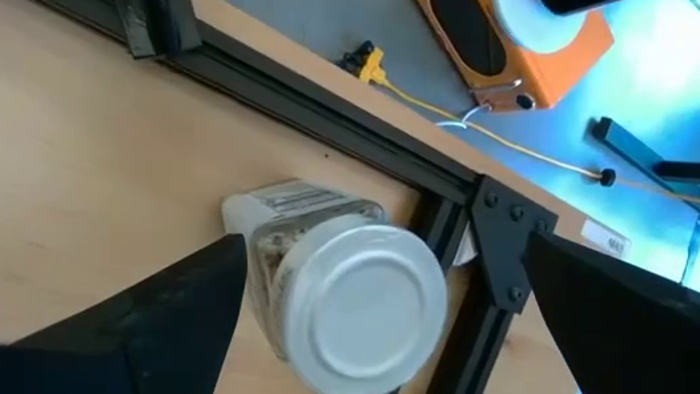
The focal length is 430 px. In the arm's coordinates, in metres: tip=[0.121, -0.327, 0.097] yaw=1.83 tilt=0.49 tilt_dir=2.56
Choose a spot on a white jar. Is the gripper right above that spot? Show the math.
White jar: at (348, 285)
Spot straight below the gripper: (384, 258)
Error right in the image ≈ -0.010 m
Error up in the image ≈ -0.006 m
Image right, in the arm's axes = (cos(yaw), sin(yaw)) = (cos(1.83), sin(1.83)) = (-0.256, 0.967)
Image up, in the arm's axes = (-sin(yaw), cos(yaw)) = (-0.967, -0.256)
Move = error right × image right + error up × image up = -0.010 × (-0.256, 0.967) + (-0.006) × (-0.967, -0.256) = (0.008, -0.008) m
Target = tip + move = (0.121, -0.327) + (0.008, -0.008) = (0.129, -0.335) m
Distance to move = √(0.008² + (-0.008)²) = 0.011 m
Lined up (within 0.02 m)? 0.011 < 0.02, so yes
